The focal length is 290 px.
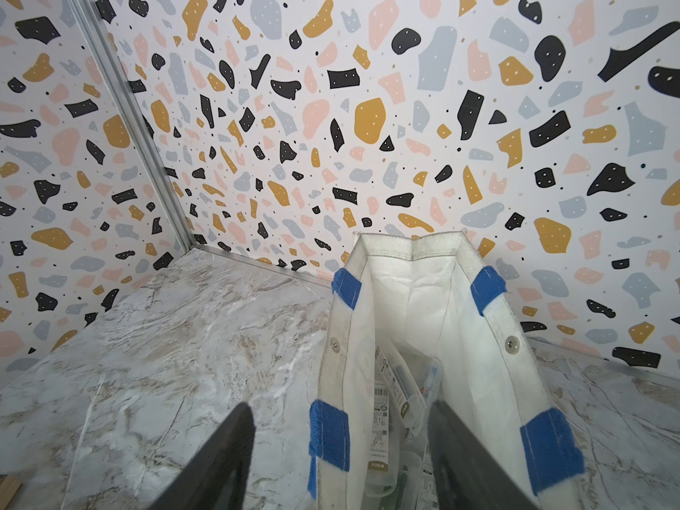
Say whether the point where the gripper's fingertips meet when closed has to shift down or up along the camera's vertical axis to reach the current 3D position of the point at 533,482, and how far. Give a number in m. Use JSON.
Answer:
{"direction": "down", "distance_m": 0.087}

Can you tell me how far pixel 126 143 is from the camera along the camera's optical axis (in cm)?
67.8

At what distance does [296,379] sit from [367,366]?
0.730 ft

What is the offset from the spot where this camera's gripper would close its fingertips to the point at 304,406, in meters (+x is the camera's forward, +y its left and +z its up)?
(0.349, 0.057, -0.169)

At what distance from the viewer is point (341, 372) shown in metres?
0.253

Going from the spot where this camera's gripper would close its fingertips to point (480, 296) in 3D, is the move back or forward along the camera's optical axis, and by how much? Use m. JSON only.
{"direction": "forward", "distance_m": 0.201}

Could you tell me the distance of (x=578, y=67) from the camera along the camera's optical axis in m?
0.322

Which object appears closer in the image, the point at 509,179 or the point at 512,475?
the point at 512,475

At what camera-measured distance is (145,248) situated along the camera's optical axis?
0.769 meters

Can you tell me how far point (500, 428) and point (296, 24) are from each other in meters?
0.534

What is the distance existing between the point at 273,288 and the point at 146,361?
0.267 metres

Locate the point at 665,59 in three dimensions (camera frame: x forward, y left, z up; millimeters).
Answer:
(291, -337, 188)

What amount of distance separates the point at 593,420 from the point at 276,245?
65.1 centimetres

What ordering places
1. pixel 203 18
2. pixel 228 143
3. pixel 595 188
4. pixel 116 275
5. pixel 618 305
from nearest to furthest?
pixel 595 188, pixel 618 305, pixel 203 18, pixel 228 143, pixel 116 275

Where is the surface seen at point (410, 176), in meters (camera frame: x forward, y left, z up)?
(0.477, -0.118, 0.123)

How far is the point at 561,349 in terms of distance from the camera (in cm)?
49.1

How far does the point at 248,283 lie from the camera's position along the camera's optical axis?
2.238ft

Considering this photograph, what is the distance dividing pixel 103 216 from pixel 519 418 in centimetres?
85.0

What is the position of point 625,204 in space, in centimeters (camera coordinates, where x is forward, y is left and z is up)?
(36.6, -37.0, 6.1)

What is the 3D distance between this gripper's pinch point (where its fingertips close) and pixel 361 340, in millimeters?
215

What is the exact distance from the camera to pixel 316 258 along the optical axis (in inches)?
26.69

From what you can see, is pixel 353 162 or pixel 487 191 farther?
pixel 353 162

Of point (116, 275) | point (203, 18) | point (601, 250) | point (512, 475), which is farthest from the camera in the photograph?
point (116, 275)

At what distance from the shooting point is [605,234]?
1.291 feet

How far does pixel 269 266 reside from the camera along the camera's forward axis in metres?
0.737

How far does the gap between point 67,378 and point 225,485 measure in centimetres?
66.0

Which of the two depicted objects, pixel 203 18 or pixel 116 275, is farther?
pixel 116 275
